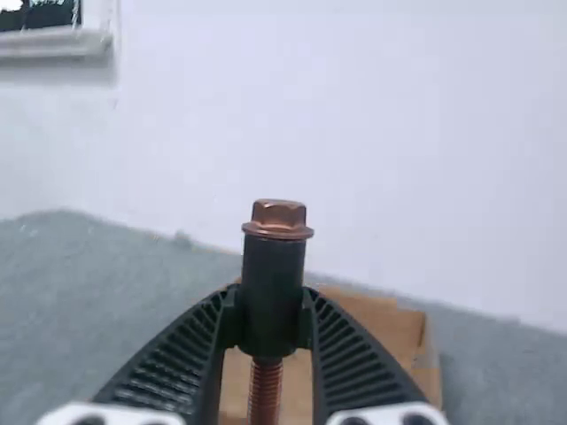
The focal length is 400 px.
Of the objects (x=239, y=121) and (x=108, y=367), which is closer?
(x=108, y=367)

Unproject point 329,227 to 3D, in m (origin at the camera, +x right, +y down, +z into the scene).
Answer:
(0.039, 0.016, 0.436)

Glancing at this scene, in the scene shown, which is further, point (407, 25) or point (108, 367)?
point (407, 25)

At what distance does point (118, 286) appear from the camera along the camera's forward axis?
1.326ft

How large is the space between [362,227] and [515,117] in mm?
169

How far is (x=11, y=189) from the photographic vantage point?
0.671m

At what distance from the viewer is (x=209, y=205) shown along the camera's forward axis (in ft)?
1.644

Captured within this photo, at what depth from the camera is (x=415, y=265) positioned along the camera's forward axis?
1.323 ft

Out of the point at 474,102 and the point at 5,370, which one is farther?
the point at 474,102

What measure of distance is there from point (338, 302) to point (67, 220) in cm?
47.3

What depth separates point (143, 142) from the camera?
1.722 feet

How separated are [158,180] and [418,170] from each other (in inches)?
13.09

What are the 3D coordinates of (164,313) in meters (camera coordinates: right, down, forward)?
(-0.115, 0.090, 0.357)

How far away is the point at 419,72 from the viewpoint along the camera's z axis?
36.4cm

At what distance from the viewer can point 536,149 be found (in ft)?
1.102

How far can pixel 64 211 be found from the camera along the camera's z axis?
62.6cm

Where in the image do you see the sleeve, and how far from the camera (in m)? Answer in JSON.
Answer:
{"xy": [274, 266], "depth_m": 0.110}

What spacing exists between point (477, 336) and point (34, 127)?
2.169 ft
